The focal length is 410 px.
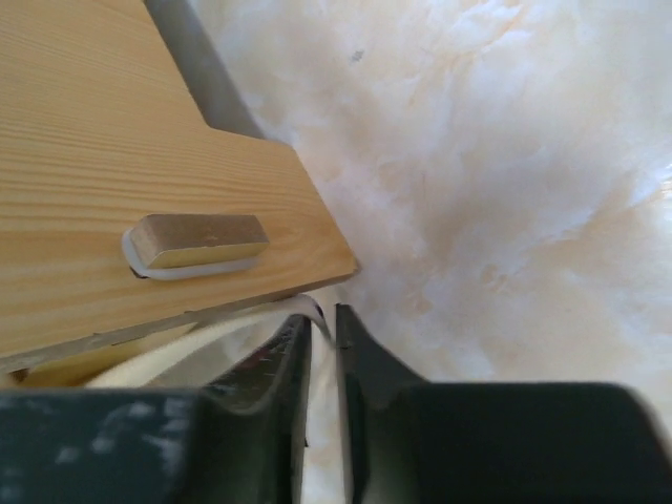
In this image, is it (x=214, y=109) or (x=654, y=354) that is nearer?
(x=654, y=354)

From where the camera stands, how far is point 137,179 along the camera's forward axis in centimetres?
10.6

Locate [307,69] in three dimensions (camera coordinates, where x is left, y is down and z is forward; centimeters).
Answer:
(1.2, -7.7, 17.0)

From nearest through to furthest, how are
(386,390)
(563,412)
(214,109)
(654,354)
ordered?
(563,412) → (386,390) → (654,354) → (214,109)

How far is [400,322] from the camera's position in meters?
0.157

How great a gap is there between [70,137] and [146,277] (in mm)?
41

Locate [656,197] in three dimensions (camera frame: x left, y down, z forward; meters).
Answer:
(-0.090, -0.016, 0.113)

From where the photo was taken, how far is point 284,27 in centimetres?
17.5

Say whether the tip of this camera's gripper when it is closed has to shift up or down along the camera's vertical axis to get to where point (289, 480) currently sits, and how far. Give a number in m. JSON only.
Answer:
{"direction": "down", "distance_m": 0.021}

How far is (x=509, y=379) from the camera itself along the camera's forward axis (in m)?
0.138

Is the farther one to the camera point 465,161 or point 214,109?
point 214,109

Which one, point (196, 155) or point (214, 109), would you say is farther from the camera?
point (214, 109)

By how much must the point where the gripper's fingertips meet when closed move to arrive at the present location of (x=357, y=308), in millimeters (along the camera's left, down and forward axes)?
(-12, 1, 18)

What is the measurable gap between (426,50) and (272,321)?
12.9 centimetres

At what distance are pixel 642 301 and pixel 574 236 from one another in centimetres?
2.6

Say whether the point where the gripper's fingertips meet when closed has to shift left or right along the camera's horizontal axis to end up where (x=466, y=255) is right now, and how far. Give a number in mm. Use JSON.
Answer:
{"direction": "right", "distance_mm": 49}

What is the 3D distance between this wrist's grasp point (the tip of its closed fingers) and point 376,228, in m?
0.038

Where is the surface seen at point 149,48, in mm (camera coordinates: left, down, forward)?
(67, -74, 146)

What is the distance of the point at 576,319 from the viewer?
0.126m

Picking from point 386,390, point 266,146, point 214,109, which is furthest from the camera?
point 214,109

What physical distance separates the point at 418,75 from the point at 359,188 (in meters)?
0.046

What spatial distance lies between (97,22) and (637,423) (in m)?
0.168

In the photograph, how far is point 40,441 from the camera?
31 mm

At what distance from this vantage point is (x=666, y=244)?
4.46 inches

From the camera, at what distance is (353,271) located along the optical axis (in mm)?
160

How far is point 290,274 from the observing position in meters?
0.130

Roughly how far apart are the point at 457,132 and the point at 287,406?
0.110m
